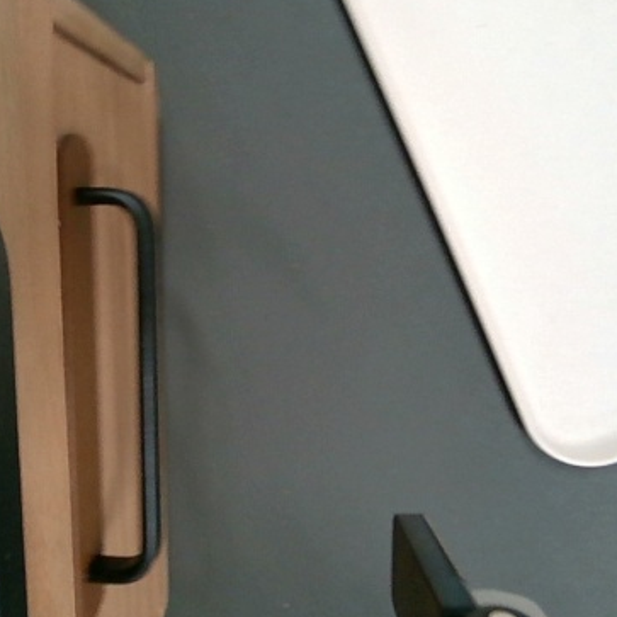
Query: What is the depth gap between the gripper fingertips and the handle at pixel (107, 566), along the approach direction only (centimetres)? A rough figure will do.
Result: approximately 12 cm
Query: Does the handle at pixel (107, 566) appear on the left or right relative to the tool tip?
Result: left
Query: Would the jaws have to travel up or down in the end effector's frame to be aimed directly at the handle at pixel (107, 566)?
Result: down
